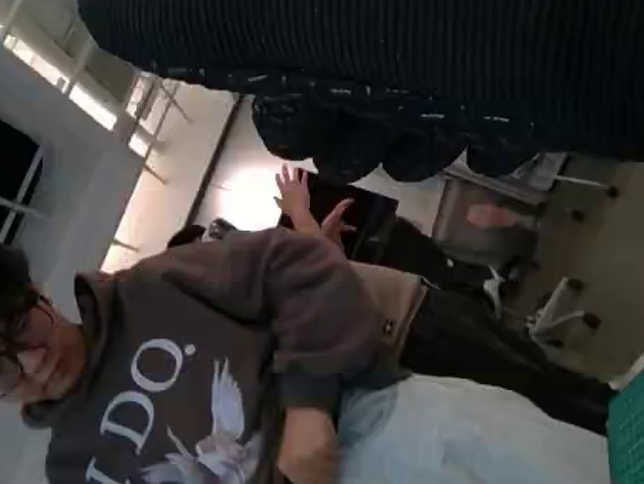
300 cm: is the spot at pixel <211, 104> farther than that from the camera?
yes

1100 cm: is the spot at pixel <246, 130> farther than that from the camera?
no

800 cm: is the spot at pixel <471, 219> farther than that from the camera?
no

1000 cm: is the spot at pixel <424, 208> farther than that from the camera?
no

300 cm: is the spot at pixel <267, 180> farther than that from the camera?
yes

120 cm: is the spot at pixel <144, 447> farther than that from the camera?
no

